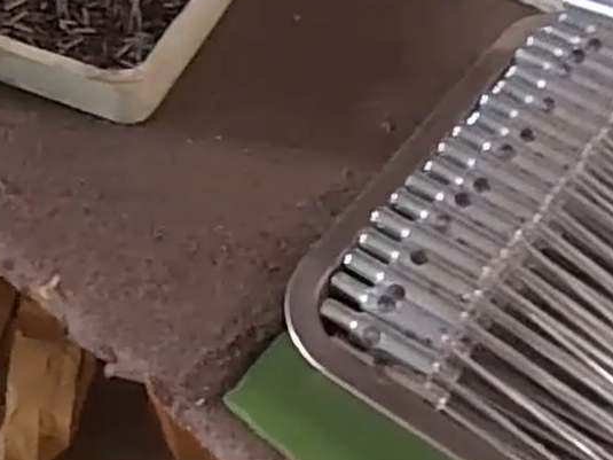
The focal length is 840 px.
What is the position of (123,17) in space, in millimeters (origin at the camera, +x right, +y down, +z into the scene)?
(-103, -117, 462)

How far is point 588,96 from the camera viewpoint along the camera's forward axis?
0.41 m

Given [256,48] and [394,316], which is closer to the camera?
[394,316]

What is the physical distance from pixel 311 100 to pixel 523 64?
11.1cm

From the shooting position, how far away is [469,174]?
14.95 inches

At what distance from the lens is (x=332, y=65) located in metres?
0.49

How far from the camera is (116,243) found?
1.297 feet

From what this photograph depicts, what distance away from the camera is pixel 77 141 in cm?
43.4

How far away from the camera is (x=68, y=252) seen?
0.39 meters

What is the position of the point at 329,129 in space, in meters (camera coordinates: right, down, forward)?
(0.009, -0.054, 0.462)

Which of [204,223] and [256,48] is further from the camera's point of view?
[256,48]

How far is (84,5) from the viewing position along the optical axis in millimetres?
461

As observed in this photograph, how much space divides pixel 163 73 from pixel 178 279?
12.4 cm

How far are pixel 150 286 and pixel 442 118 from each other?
0.16 m

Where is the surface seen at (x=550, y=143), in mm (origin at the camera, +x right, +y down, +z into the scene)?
(104, -37, 394)

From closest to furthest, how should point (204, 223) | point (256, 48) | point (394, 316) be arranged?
point (394, 316) → point (204, 223) → point (256, 48)

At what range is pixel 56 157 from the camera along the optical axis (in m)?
0.42

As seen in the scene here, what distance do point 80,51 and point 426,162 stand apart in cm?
19.2

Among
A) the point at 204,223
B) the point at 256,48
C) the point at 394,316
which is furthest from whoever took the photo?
the point at 256,48

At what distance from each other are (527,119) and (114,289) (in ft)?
0.67

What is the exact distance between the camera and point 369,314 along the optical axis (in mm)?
347

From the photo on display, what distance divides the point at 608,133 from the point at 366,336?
0.504 ft
